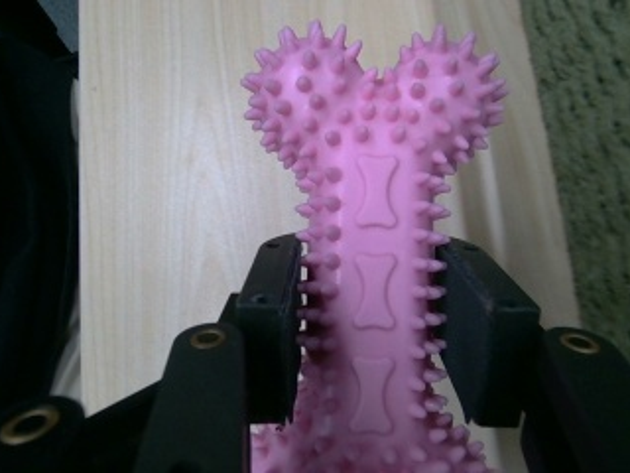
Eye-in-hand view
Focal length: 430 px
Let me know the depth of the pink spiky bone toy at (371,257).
~0.075 m
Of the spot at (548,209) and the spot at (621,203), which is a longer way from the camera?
the spot at (548,209)
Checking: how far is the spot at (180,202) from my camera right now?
~0.218 m
